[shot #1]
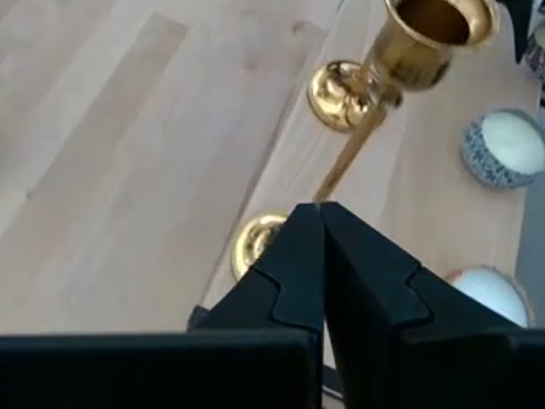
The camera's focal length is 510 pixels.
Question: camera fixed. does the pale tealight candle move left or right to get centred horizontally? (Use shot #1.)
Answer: left

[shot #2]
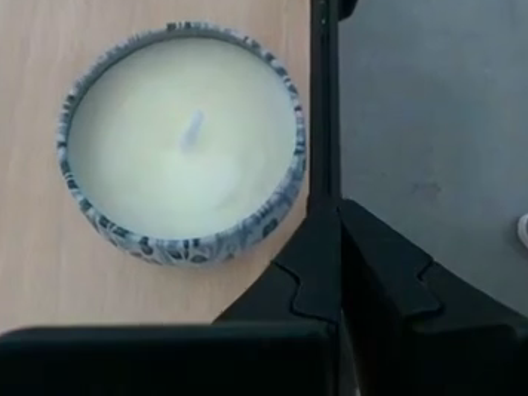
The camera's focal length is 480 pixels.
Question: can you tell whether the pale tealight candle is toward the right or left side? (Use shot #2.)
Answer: left

